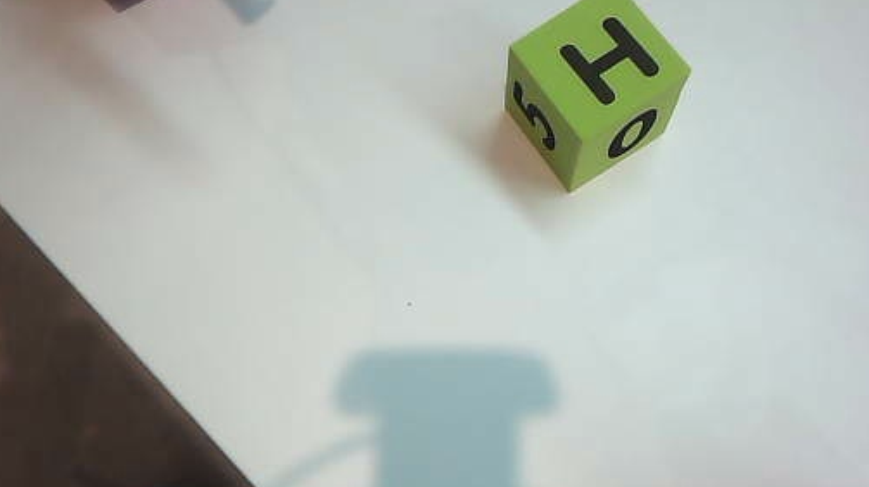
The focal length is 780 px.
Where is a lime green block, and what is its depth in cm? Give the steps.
Location: (595, 76)
Endpoints: (527, 133), (658, 35)
Apparent size = √((658 − 527)² + (133 − 35)²) = 164 px
Actual size ≈ 6.4 cm
Distance from the camera = focal length × actual size ÷ apparent size = 780 × 6.4 ÷ 164 = 30.4 cm
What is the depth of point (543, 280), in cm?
34.4
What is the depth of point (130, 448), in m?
1.142
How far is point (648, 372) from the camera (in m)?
0.329
